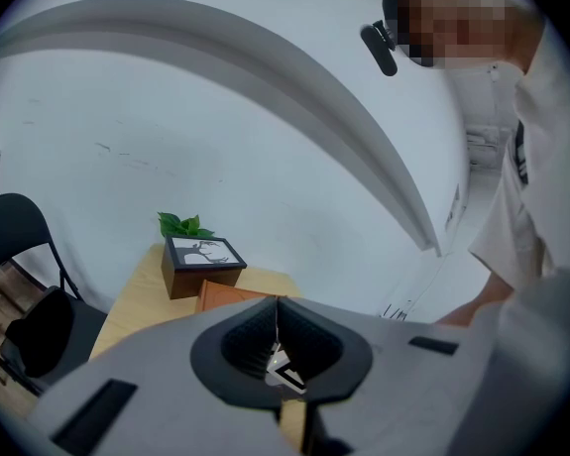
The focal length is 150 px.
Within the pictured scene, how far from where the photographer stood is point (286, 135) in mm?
512

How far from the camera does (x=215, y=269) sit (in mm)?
356

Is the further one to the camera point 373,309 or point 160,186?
point 373,309

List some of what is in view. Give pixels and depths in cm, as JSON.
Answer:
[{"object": "green plant", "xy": [182, 226], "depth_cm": 43.9}]

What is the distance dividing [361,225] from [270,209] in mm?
573

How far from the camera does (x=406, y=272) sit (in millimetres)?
1502

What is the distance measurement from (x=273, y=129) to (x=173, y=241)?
0.50 m

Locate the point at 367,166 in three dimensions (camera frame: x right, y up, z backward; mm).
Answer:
(442, 327, -711)

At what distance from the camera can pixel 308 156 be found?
57.4 cm

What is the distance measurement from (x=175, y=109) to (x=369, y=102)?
0.68 m

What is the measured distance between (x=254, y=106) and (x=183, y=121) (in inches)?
9.77

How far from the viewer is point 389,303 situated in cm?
164.8

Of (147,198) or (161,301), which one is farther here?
(147,198)

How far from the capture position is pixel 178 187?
0.43 meters

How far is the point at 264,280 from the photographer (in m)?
0.60

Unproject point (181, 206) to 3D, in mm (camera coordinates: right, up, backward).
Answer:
(-365, 74, -460)

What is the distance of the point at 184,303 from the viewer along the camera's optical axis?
1.058 feet

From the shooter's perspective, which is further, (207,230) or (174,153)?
(207,230)
